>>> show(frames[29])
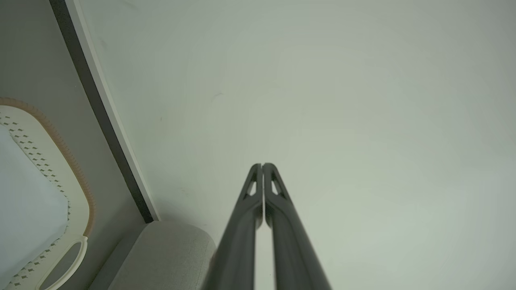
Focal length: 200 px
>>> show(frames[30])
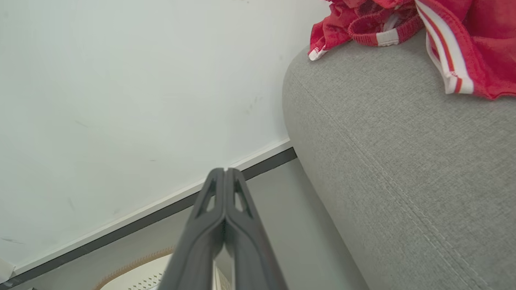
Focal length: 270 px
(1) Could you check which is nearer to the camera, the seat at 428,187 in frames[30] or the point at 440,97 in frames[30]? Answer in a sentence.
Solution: Between the seat at 428,187 in frames[30] and the point at 440,97 in frames[30], the lens is nearest to the seat at 428,187 in frames[30].
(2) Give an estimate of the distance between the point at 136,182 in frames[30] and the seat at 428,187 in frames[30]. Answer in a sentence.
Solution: distance from the point at 136,182 in frames[30] to the seat at 428,187 in frames[30] is roughly 67.8 cm
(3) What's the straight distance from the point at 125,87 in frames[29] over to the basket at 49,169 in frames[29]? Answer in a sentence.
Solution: Measured in 3D, the distance from the point at 125,87 in frames[29] to the basket at 49,169 in frames[29] is 28.0 cm.
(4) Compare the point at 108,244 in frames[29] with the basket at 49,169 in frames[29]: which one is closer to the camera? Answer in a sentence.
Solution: Depth-wise, of the point at 108,244 in frames[29] and the basket at 49,169 in frames[29], the nearer is the basket at 49,169 in frames[29].
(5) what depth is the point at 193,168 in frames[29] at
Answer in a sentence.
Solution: Relative to the camera, the point at 193,168 in frames[29] sits at a depth of 67.8 cm.
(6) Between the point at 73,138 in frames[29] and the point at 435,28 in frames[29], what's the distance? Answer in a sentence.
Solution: The distance from the point at 73,138 in frames[29] to the point at 435,28 in frames[29] is 94.6 cm.
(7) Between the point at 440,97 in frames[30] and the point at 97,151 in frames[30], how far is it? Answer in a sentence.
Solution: Going straight from the point at 97,151 in frames[30] to the point at 440,97 in frames[30] covers 67.7 cm.
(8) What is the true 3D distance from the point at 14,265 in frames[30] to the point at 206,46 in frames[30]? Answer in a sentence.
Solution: From the point at 14,265 in frames[30] to the point at 206,46 in frames[30] it is 95.8 cm.
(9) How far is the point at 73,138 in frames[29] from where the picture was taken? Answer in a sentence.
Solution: The photo places the point at 73,138 in frames[29] at a depth of 50.3 cm.
